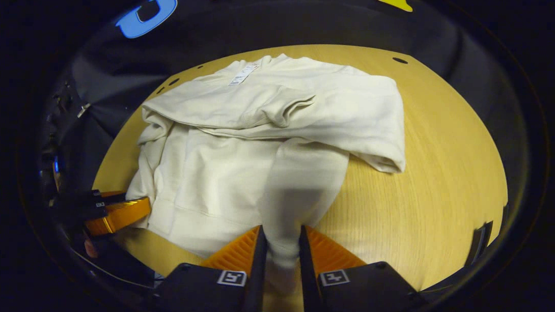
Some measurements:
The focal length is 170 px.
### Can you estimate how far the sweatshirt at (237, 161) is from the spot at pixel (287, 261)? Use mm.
~138 mm

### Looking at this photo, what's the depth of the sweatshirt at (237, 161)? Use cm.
~19.5 cm

